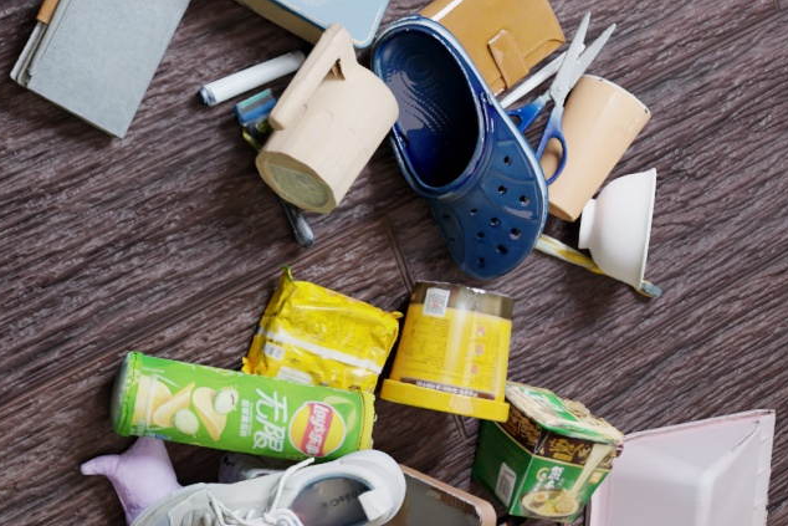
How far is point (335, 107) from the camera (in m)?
0.900
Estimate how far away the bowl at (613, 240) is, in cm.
111.6
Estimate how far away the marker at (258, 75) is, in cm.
97.4
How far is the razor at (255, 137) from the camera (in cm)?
99.4
